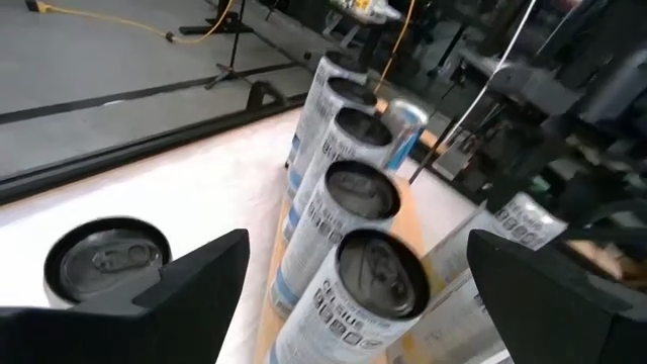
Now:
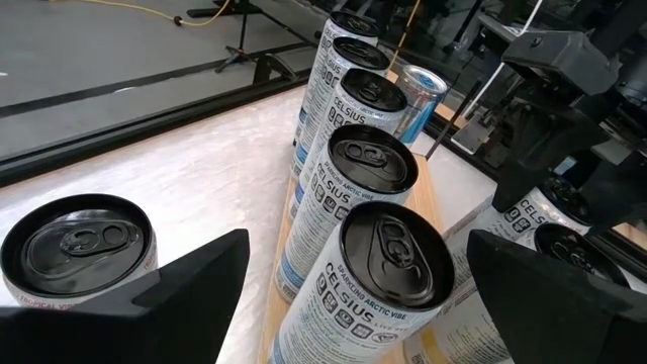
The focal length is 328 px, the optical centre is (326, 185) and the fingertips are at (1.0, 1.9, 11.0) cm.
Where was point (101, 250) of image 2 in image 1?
[127, 267]
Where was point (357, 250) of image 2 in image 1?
[349, 269]
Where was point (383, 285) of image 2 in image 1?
[371, 299]
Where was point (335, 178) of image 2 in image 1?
[330, 207]
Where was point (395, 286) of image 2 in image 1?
[381, 300]
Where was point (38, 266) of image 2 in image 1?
[75, 281]
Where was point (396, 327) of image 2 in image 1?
[381, 334]
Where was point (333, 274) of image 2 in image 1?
[329, 290]
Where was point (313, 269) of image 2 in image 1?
[311, 286]
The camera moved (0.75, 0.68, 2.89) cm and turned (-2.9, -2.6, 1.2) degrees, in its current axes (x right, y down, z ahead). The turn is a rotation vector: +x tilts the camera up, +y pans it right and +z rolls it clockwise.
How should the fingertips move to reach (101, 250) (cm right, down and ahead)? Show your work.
Same point in image 1: (127, 267)
Lens distortion: small
With the camera's turn undone = (127, 267) rotated by (2.9, 2.6, -1.2) degrees = (150, 252)
Shift in x = 150 − 101 = 49 px
Pixels from centre = 150 − 326 = -176 px
Depth = (focal length × move right − pixels from centre × move ahead) / shift = (328 × 0.75 − (-176) × 2.89) / 49 = (246 − (-508.64)) / 49 = 754.64 / 49 = 15.4 cm
Right of the camera = (x − centre x) × depth / focal length = (101 − 326) × 15.4 / 328 = -10.6 cm
Down from the camera = (y − centre y) × depth / focal length = (250 − 185) × 15.4 / 328 = 3.1 cm
From the fingertips = (right, down, depth) − fingertips = (-10.6, 3.1, 15.4) − (1.0, 1.9, 11.0) = (-11.6, 1.2, 4.4) cm
Would the fingertips close on that exact spot? no
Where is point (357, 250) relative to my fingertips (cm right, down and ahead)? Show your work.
Same point in image 1: (349, 269)
Lens distortion: small
With the camera's turn undone = (349, 269) rotated by (2.9, 2.6, -1.2) degrees = (365, 251)
Shift in x = 365 − 357 = 8 px, too small to triangulate
Depth ≈ 14.2 cm
Right of the camera = (x − centre x) × depth / focal length = (357 − 326) × 14.2 / 328 = 1.3 cm
Down from the camera = (y − centre y) × depth / focal length = (250 − 185) × 14.2 / 328 = 2.8 cm
From the fingertips = (right, down, depth) − fingertips = (1.3, 2.8, 14.2) − (1.0, 1.9, 11.0) = (0.3, 0.9, 3.2) cm
Would the fingertips close on that exact spot? no
